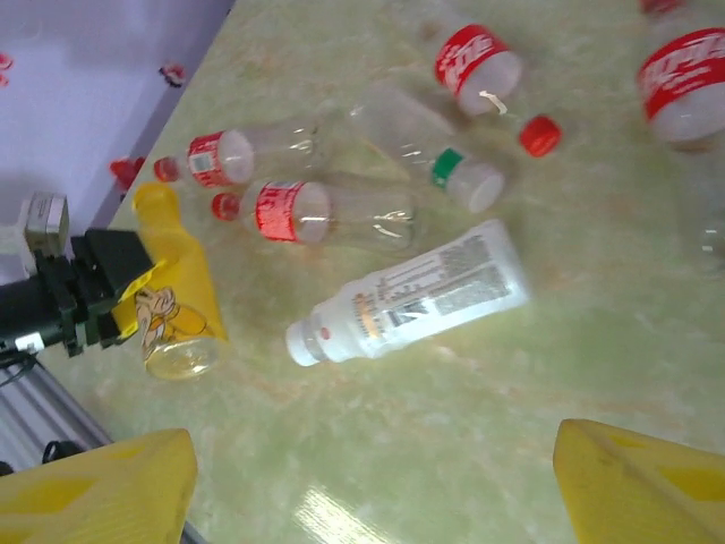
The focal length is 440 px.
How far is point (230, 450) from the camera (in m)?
0.427
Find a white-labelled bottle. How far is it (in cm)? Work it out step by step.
Location: (414, 295)
Edges: (288, 347), (517, 258)
Span in pixels = √((517 - 288)² + (347 - 258)²) = 246 px
Real span ≈ 19.7 cm
Depth = focal length · real span / span in pixels = 440 · 19.7 / 246 = 35.2 cm
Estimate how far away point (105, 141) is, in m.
0.665
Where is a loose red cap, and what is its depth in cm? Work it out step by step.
Location: (540, 135)
Edges: (527, 123), (552, 148)
Span in pixels = √((552 - 527)² + (148 - 123)²) = 35 px
Real span ≈ 3.0 cm
Depth = focal length · real span / span in pixels = 440 · 3.0 / 35 = 37.7 cm
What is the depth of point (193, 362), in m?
0.355
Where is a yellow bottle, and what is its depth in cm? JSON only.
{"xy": [171, 299], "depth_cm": 35.7}
